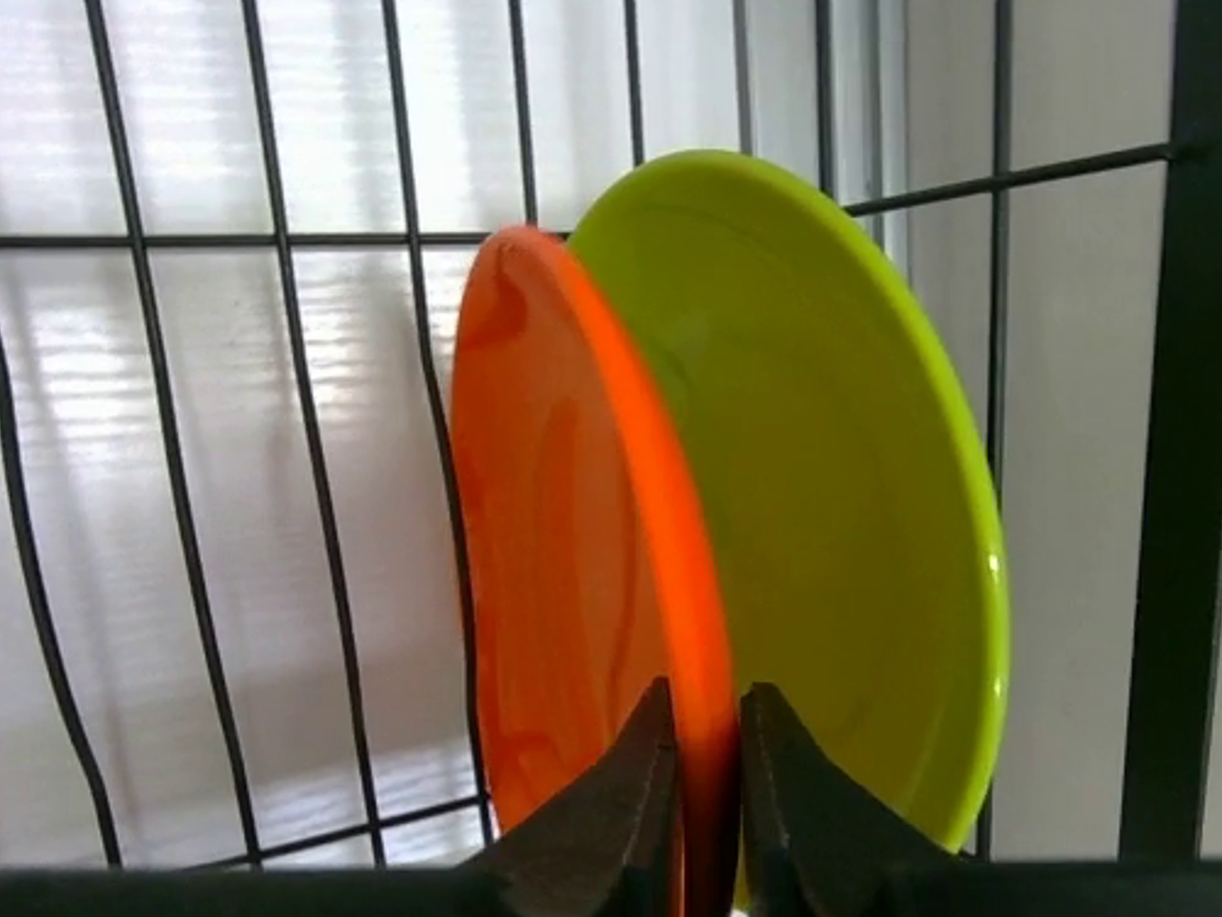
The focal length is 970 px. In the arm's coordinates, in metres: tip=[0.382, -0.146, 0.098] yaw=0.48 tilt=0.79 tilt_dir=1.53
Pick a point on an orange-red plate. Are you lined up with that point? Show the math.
Orange-red plate: pixel (580, 627)
Going straight down, the gripper lands at: (630, 647)
Offset right in the picture ~ -0.004 m
Offset up in the picture ~ 0.000 m
Picture right, in the arm's axes = (cos(yaw), sin(yaw)) = (cos(0.48), sin(0.48)) = (0.887, 0.462)
Picture up, in the arm's axes = (-sin(yaw), cos(yaw)) = (-0.462, 0.887)
Move = offset right * picture right + offset up * picture up = -0.004 * (0.887, 0.462) + 0.000 * (-0.462, 0.887) = (-0.004, -0.002) m
Target = tip + move = (0.382, -0.146) + (-0.004, -0.002) = (0.378, -0.148) m
Distance to move = sqrt((-0.004)**2 + (-0.002)**2) = 0.004 m
Lined up (within 0.02 m)? 0.004 < 0.02, so yes
